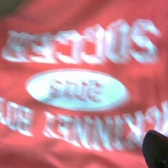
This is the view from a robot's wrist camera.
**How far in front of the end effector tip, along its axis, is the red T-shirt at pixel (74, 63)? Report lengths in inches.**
About 6.3 inches.

